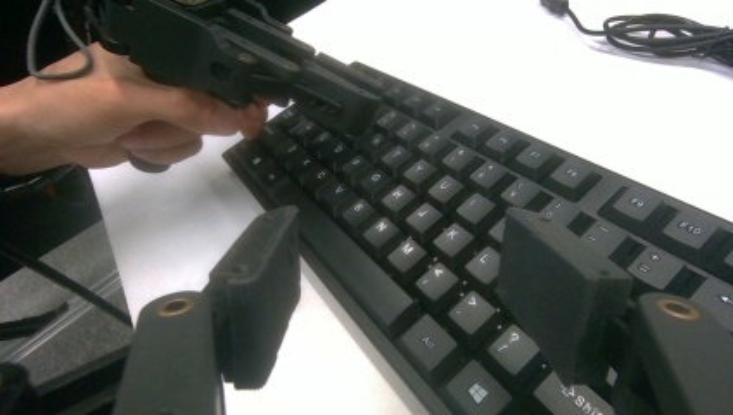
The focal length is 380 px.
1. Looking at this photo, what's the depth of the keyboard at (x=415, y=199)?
Looks like 18.8 cm.
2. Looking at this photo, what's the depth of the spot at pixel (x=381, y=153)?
Looks like 21.8 cm.
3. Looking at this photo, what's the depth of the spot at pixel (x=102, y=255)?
Looks like 126.0 cm.
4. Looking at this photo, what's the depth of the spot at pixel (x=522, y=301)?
Looks like 8.8 cm.
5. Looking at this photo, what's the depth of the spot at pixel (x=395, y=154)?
Looks like 21.1 cm.
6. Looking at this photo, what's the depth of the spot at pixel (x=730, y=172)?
Looks like 16.9 cm.
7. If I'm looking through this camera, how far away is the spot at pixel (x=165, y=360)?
The camera is 5.3 cm from the spot at pixel (x=165, y=360).
